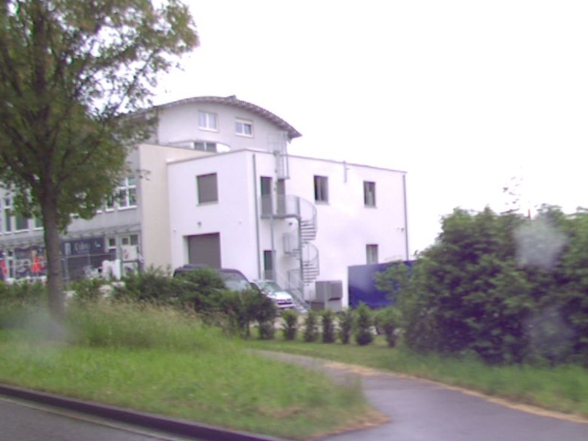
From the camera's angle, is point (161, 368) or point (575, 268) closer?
point (575, 268)

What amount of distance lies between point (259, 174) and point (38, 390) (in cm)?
3716

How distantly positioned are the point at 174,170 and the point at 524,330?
136 feet

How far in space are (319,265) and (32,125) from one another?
32.2 metres

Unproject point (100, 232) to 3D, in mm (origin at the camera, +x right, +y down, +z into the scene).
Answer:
(-11643, 801, 51645)

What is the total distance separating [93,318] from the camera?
61.5 ft

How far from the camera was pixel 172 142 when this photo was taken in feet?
199

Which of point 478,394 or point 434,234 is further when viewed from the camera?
point 434,234

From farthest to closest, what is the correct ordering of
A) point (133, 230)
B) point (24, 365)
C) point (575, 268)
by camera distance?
1. point (133, 230)
2. point (24, 365)
3. point (575, 268)

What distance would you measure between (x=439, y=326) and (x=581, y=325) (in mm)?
3267

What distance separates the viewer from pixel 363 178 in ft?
181

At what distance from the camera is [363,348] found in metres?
17.1

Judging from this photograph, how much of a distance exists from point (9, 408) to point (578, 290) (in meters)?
7.65

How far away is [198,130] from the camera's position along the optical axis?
62395 mm

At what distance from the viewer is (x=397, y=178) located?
191 ft

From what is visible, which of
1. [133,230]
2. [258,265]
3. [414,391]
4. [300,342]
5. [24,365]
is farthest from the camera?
[133,230]

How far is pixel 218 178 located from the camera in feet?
161

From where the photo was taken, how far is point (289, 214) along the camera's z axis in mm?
49489

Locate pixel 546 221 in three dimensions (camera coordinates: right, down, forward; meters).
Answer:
(3.85, -0.01, 11.72)

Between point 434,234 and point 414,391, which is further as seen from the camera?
point 434,234

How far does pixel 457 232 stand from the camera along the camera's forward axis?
41.5ft

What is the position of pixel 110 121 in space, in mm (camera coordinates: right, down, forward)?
(-4208, -2207, 19785)

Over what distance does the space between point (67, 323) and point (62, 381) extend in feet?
25.0
